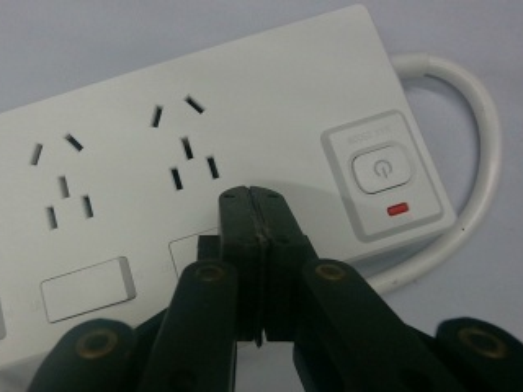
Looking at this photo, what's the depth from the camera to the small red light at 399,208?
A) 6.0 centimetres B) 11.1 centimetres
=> B)
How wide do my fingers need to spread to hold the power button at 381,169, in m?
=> 0.013 metres.
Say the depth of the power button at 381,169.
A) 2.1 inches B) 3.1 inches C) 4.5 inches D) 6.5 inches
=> C)
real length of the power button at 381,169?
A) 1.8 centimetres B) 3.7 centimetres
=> A)
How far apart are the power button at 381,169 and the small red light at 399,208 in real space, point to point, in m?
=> 0.014 metres.
